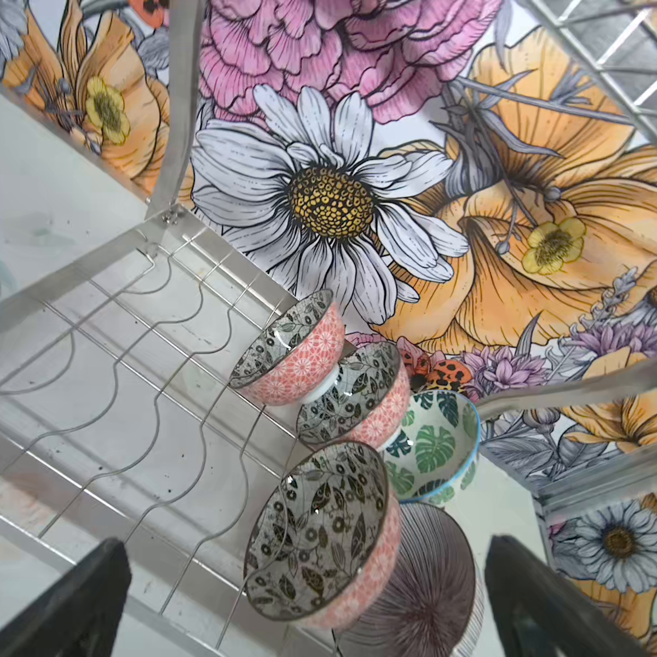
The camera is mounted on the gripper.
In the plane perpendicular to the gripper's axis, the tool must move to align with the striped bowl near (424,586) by 3.6 inches to the right and 7.4 inches down.
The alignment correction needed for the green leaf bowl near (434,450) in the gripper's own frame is 5.3 inches to the right and 6.7 inches down.
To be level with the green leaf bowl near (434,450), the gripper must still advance 9.0 inches.
